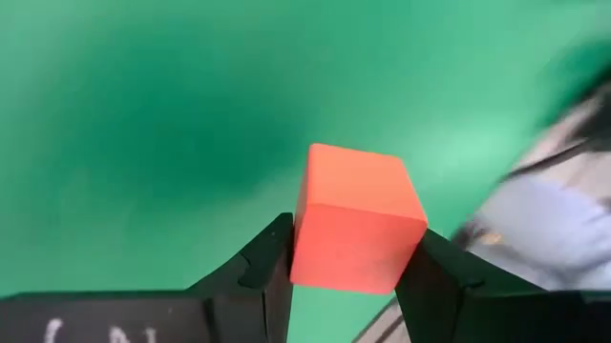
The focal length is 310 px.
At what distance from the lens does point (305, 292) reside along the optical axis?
14.4cm

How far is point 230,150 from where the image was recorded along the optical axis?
104mm

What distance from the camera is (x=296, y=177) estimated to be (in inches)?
4.72

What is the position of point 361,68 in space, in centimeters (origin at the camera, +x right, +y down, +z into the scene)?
(2.0, -4.0, 11.6)

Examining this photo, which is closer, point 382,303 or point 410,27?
point 410,27

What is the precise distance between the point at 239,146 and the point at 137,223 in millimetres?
41

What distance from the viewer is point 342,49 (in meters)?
0.109

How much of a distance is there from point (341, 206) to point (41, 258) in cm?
9.0

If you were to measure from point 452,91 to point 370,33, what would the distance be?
5.3cm

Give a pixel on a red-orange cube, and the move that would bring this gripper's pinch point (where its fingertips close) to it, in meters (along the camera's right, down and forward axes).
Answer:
(355, 219), offset (0.001, -0.009, -0.040)

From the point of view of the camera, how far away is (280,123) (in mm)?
109

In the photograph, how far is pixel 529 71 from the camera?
16.0 cm

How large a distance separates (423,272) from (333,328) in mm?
107

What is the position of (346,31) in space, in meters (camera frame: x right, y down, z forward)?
(0.013, -0.050, 0.108)

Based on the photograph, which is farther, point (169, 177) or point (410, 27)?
point (410, 27)

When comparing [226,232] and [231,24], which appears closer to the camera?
[231,24]

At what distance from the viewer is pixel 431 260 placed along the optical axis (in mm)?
69

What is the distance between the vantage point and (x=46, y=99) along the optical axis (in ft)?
0.254
